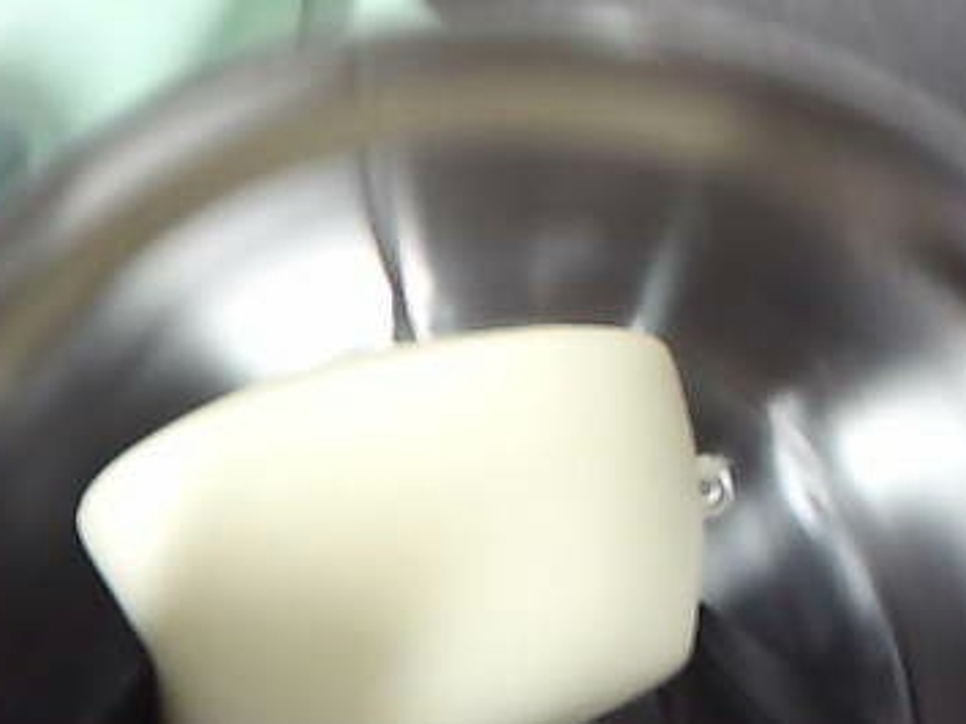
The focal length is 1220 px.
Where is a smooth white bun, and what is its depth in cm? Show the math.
Location: (412, 553)
Endpoints: (145, 639), (694, 478)
Size in the image = sqrt((694 - 145)^2 + (639 - 478)^2) = 572 px
Real size ≈ 5.0 cm
Depth = focal length * real size / size in the image = 1220 * 5.0 / 572 = 10.7 cm
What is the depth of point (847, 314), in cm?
13.1
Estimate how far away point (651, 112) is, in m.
0.126
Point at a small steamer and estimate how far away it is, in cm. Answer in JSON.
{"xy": [616, 104], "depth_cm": 12.7}
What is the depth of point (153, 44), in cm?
18.5
